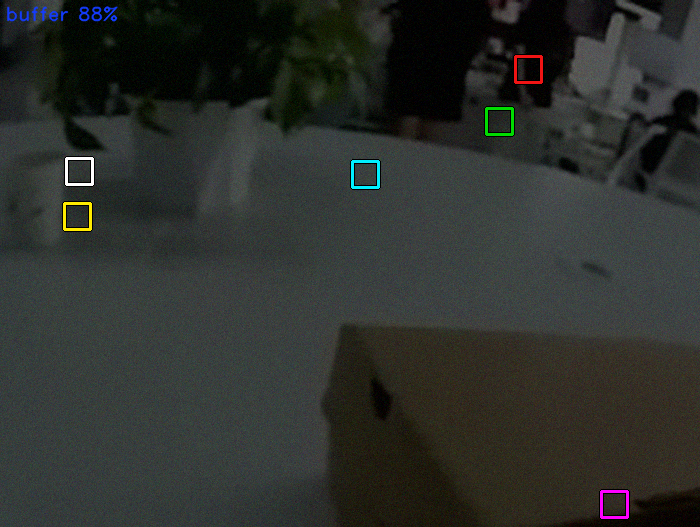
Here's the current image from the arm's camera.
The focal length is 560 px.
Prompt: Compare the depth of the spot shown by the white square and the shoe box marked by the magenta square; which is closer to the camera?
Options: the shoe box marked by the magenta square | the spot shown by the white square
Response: the shoe box marked by the magenta square

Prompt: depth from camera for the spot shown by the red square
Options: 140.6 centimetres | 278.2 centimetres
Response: 278.2 centimetres

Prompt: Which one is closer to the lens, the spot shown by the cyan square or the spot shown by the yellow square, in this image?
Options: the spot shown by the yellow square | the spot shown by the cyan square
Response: the spot shown by the yellow square

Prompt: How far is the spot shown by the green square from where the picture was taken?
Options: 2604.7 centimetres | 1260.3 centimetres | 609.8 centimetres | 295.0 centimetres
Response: 295.0 centimetres

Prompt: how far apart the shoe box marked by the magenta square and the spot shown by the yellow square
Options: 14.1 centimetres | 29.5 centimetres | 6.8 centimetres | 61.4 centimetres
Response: 61.4 centimetres

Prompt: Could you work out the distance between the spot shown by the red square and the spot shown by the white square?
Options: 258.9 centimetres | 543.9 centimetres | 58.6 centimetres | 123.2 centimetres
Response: 258.9 centimetres

